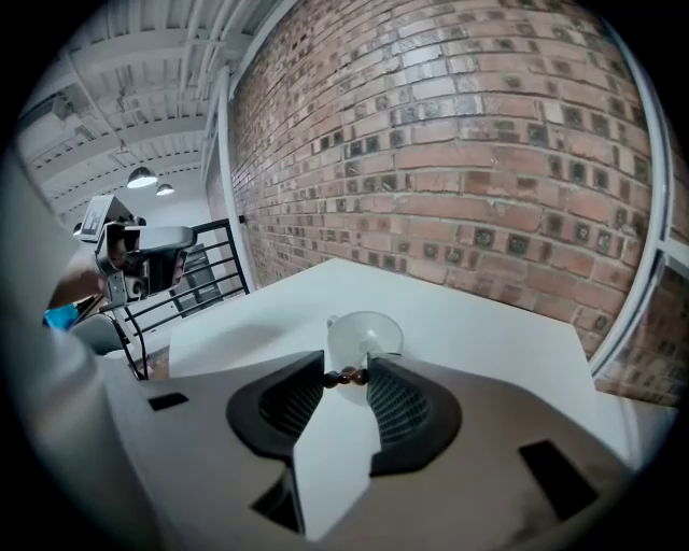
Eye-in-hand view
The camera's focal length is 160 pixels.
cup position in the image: (365, 333)
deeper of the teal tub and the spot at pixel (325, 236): teal tub not visible
